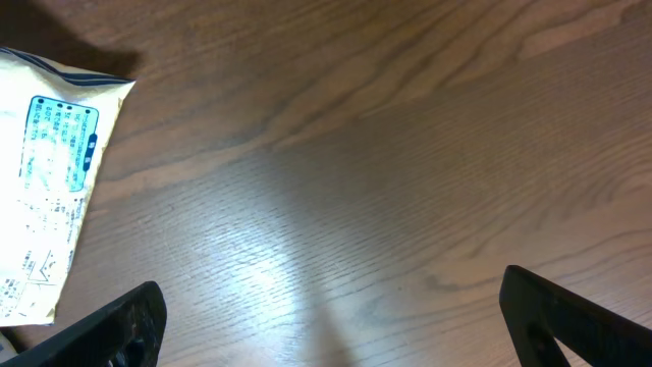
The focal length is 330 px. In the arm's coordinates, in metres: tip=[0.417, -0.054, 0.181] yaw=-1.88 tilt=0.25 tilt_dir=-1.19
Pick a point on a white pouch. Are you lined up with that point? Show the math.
White pouch: pixel (59, 98)
Going straight down, the gripper lands at: (280, 164)
Error right in the image: about -0.133 m
Error up in the image: about 0.054 m
Image right, in the arm's axes = (cos(yaw), sin(yaw)) = (cos(-1.88), sin(-1.88)) = (-0.304, -0.953)
Image up, in the arm's axes = (-sin(yaw), cos(yaw)) = (0.953, -0.304)
Move = error right * image right + error up * image up = -0.133 * (-0.304, -0.953) + 0.054 * (0.953, -0.304) = (0.092, 0.110) m
Goal = tip + move = (0.417, -0.054) + (0.092, 0.110) = (0.509, 0.056) m
Length of the move = sqrt(0.092^2 + 0.110^2) = 0.143 m
Lined up (within 0.02 m)? 0.143 >= 0.02, so no
